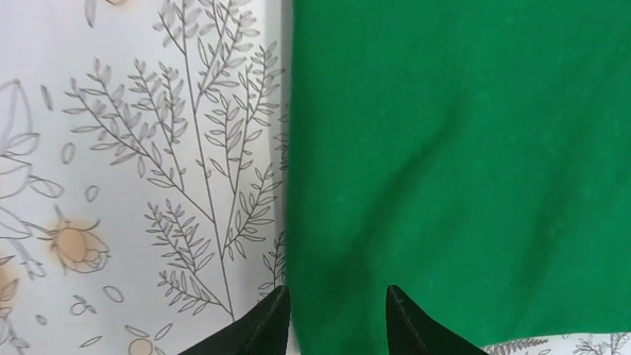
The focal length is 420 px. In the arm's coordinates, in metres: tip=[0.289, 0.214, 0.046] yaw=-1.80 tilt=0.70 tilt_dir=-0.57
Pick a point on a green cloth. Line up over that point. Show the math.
Green cloth: at (484, 127)
Spot straight below the gripper: (320, 273)
Offset right in the image ≈ 0.069 m
Offset up in the image ≈ 0.059 m
Image right, in the arm's axes = (cos(yaw), sin(yaw)) = (cos(-1.80), sin(-1.80)) = (-0.227, -0.974)
Image up, in the arm's axes = (-sin(yaw), cos(yaw)) = (0.974, -0.227)
Move = offset right × image right + offset up × image up = 0.069 × (-0.227, -0.974) + 0.059 × (0.974, -0.227) = (0.042, -0.081) m
New position = tip + move = (0.289, 0.214) + (0.042, -0.081) = (0.331, 0.133) m
Distance to move = √(0.042² + (-0.081)²) = 0.091 m
Lined up before moving (within 0.02 m)? 0.091 ≥ 0.02, so no
